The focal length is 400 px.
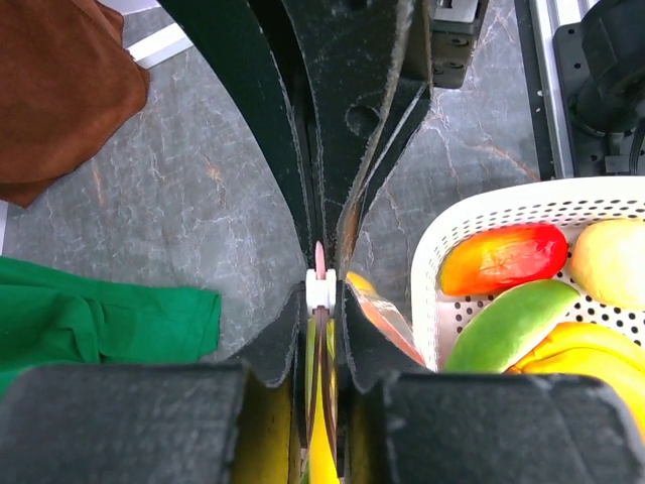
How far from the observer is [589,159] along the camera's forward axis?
0.38 metres

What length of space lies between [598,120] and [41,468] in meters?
0.46

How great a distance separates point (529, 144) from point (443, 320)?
20.3cm

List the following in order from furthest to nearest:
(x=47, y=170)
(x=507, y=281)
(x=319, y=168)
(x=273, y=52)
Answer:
1. (x=47, y=170)
2. (x=507, y=281)
3. (x=319, y=168)
4. (x=273, y=52)

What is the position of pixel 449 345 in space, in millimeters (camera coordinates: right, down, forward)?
(117, 98, 379)

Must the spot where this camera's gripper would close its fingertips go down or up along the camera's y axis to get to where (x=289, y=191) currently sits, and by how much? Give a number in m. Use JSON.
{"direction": "up", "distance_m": 0.034}

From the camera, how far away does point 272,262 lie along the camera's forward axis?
0.45 m

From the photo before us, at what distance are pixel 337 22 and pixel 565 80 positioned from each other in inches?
16.95

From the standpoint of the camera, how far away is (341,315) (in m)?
0.11

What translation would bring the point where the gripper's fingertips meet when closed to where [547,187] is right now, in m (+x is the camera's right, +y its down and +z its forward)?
(0.177, -0.063, 0.163)

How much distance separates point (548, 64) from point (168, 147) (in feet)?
1.51

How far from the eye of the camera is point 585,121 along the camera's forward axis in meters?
0.38

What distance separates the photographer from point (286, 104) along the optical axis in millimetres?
96

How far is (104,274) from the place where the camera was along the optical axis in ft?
1.66

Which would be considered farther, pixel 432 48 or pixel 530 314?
pixel 530 314

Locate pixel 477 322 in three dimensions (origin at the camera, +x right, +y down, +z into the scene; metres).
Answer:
(0.124, 0.065, 0.327)

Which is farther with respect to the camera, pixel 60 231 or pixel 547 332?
pixel 60 231

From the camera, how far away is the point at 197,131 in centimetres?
51.1

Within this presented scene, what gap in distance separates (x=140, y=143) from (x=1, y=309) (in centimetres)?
26.2

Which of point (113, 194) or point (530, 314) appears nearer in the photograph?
point (530, 314)

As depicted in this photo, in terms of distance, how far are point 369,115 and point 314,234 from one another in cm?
4.7

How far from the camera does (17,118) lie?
1.492 ft

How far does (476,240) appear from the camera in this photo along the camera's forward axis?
361 mm

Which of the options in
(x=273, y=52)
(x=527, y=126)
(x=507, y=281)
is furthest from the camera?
(x=527, y=126)

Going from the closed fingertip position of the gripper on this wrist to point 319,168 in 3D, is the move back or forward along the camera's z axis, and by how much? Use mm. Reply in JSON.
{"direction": "back", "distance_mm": 41}

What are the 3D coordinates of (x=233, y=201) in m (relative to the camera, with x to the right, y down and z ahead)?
(-0.115, -0.051, 0.479)

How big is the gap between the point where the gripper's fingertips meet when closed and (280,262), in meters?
0.31
